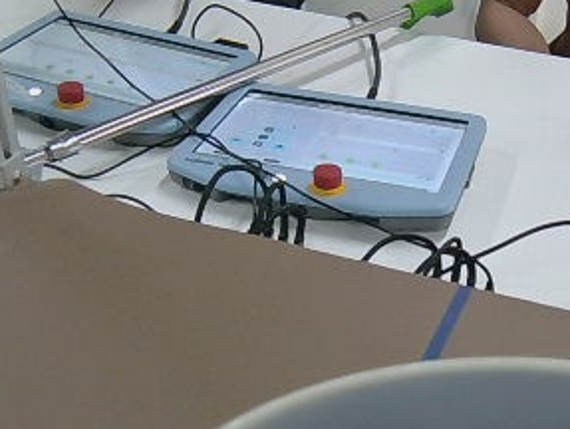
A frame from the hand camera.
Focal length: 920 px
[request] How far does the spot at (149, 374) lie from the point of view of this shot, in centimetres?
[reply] ~58.7 cm
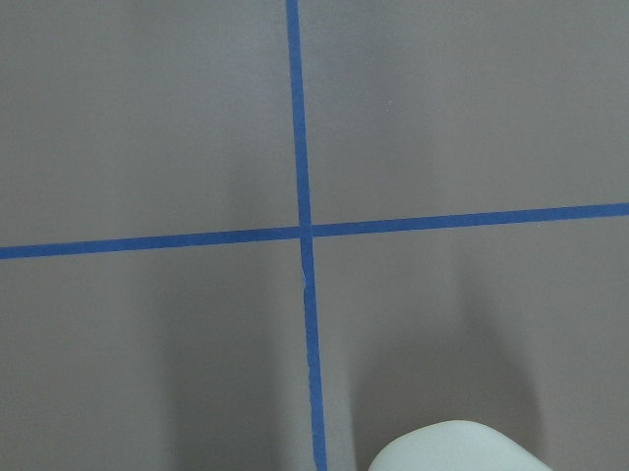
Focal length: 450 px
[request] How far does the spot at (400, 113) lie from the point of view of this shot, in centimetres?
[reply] ~37.9 cm
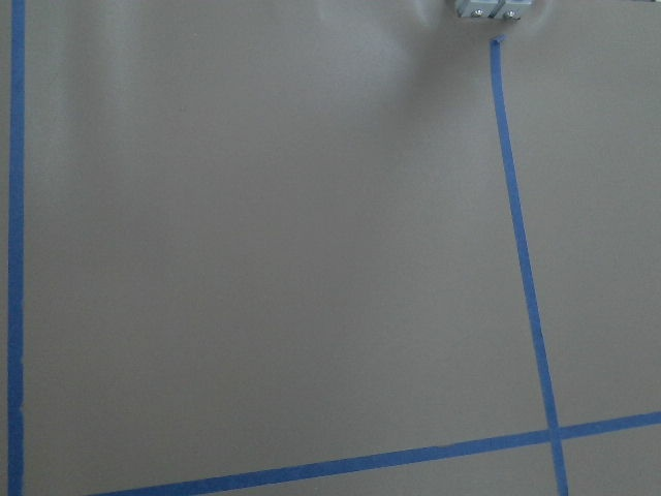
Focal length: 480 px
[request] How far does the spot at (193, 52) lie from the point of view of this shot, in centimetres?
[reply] ~39.1 cm
